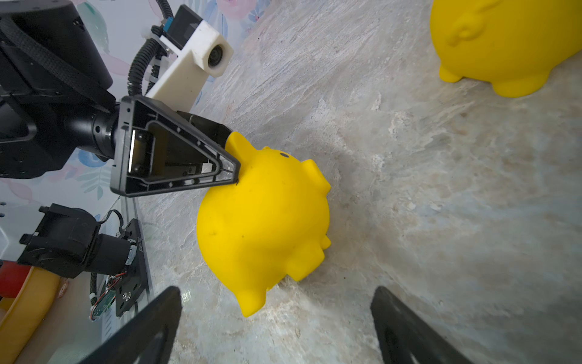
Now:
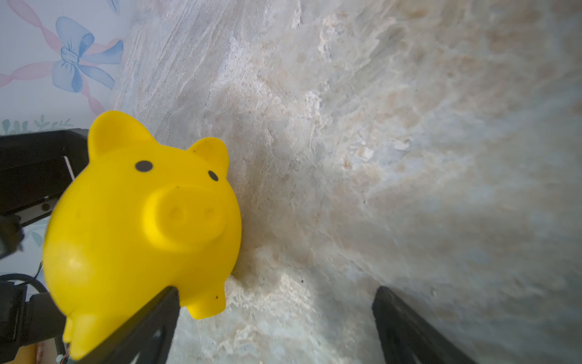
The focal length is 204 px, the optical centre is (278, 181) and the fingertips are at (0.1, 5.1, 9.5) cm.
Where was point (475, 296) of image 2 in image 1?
[468, 310]
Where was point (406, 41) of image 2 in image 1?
[451, 145]
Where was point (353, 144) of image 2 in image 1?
[402, 197]
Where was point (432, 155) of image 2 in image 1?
[455, 218]
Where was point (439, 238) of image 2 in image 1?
[450, 270]
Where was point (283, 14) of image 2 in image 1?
[366, 98]
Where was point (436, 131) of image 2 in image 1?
[460, 204]
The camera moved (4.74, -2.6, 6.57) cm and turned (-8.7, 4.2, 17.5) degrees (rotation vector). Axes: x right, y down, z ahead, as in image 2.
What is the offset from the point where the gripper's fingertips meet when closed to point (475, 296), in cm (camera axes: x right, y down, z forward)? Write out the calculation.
In image 1: (468, 310)
Lens distortion: small
Corrected for the turn = (468, 310) rotated by (8.7, -4.2, -17.5) degrees = (454, 212)
Parallax in y = 212 − 296 = -84 px
Pixels from centre = 212 − 181 = 31 px
Depth = (focal length × move down − pixels from centre × move ahead) / parallax = (204 × (-2.6) − 31 × 6.57) / (-84) = (-530.4 − 203.67) / (-84) = -734.07 / (-84) = 8.7 cm
Right of the camera ≈ 8.5 cm
Down from the camera ≈ 4.6 cm
Offset = (right, down, depth) − fingertips = (8.5, 4.6, 8.7) − (0.1, 5.1, 9.5) = (8.4, -0.5, -0.8) cm
Is that point where the fingertips would close? no
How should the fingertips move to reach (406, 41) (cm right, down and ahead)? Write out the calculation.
In image 1: (451, 145)
Lens distortion: small, but non-square pixels can throw off triangulation
Depth ≈ 11.2 cm
Right of the camera ≈ 7.1 cm
Down from the camera ≈ -7.2 cm
Offset = (right, down, depth) − fingertips = (7.1, -7.2, 11.2) − (0.1, 5.1, 9.5) = (7.0, -12.3, 1.7) cm
Is that point where the fingertips would close? no
